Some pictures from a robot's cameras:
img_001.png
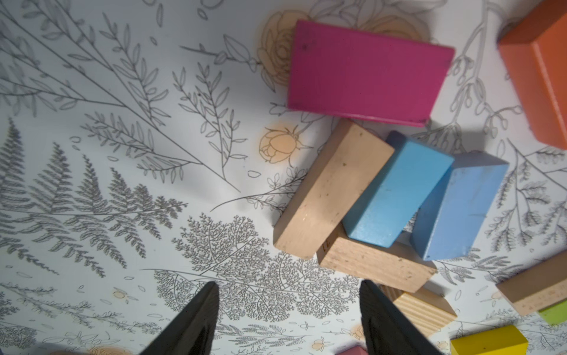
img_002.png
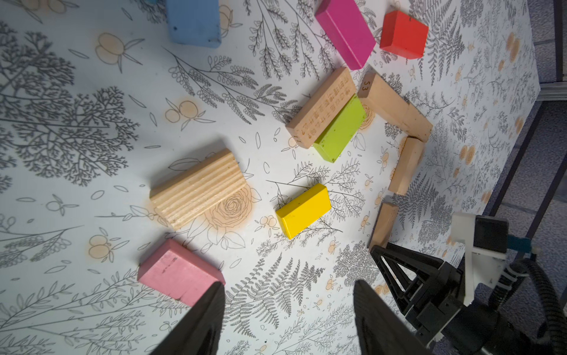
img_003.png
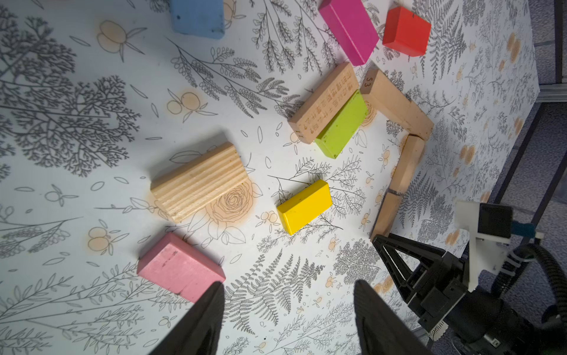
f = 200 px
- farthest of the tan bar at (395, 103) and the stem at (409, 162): the stem
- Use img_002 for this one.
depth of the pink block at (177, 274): 15 cm
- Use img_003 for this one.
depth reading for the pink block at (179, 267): 15 cm
